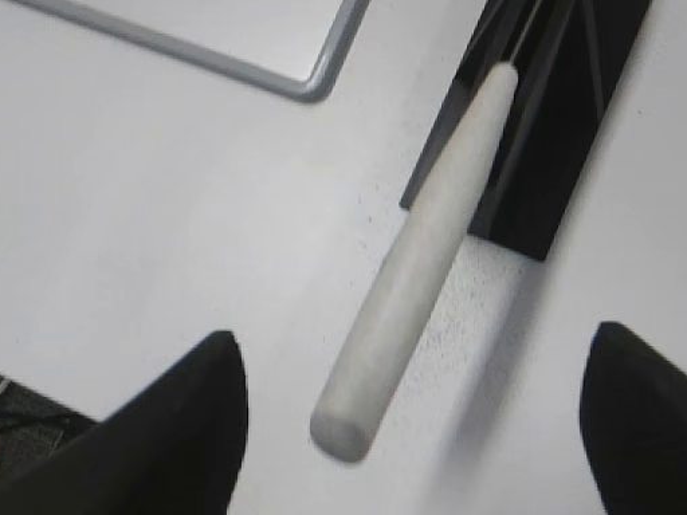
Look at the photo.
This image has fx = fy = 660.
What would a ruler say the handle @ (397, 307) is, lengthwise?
Approximately 0.123m
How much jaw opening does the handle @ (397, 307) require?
Approximately 0.017m
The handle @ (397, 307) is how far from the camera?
Approximately 0.180m
